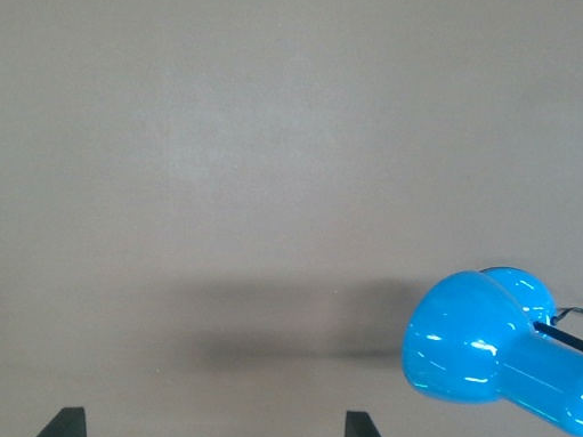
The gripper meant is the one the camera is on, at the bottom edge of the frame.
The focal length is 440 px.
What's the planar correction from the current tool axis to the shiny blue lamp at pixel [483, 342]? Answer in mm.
191 mm right; 24 mm down.
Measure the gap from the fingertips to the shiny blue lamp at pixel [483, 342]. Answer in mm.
255 mm.
